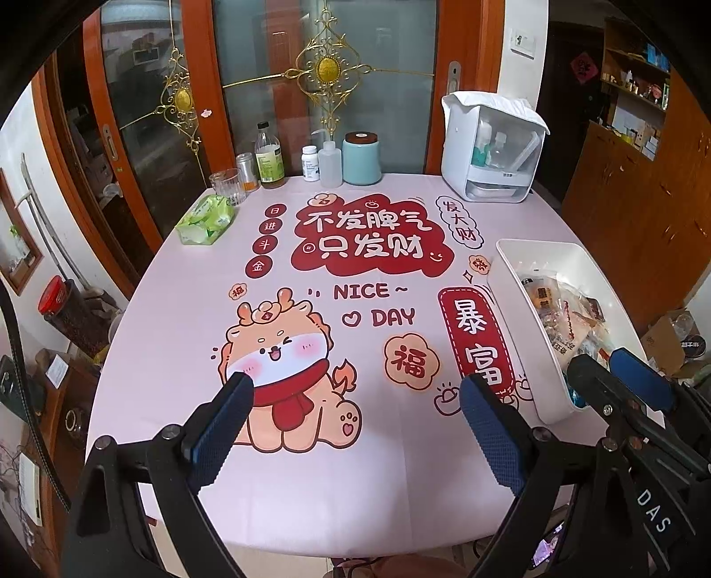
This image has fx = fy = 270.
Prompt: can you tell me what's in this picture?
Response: a table with a pink cartoon-print cloth, holding a white bin of packaged items, a few bottles, a green pack and a white storage box, with black gripper parts in the foreground and glass-paneled doors behind.

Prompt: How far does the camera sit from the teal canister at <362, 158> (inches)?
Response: about 26.0 in

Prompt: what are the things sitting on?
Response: a table with a pink printed cover

